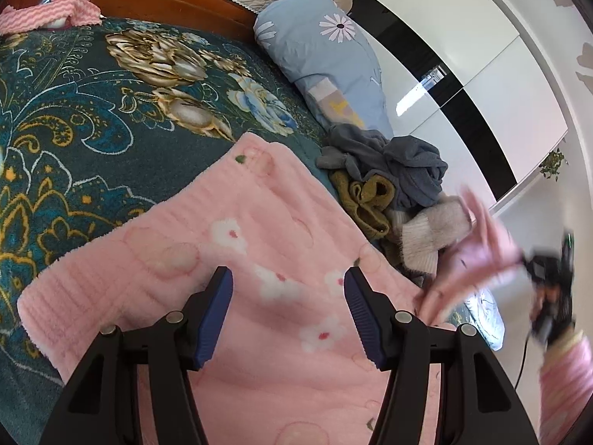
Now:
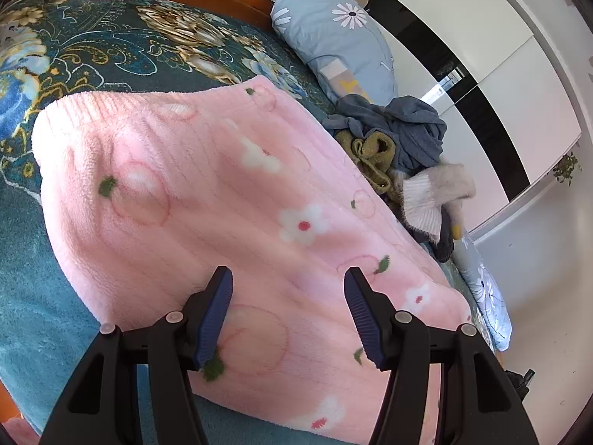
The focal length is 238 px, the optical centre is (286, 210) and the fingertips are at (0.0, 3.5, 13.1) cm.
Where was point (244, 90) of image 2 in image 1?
[236, 161]
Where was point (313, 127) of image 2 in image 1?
[313, 188]
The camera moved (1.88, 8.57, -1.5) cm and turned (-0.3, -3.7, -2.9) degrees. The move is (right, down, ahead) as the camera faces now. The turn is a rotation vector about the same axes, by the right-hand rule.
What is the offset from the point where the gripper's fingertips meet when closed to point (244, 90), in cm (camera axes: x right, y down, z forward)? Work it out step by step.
Match in image 1: (236, 161)
Lens distortion: too large to triangulate
Depth ≈ 24.6 cm
Right of the camera ≈ -4.8 cm
Down from the camera ≈ -13.7 cm
From the fingertips = (right, down, depth) - fingertips = (-4.8, -13.7, 24.6) - (0.0, 3.5, 13.1) = (-4.8, -17.2, 11.5) cm
If I closed now, would that point be between the fingertips? no
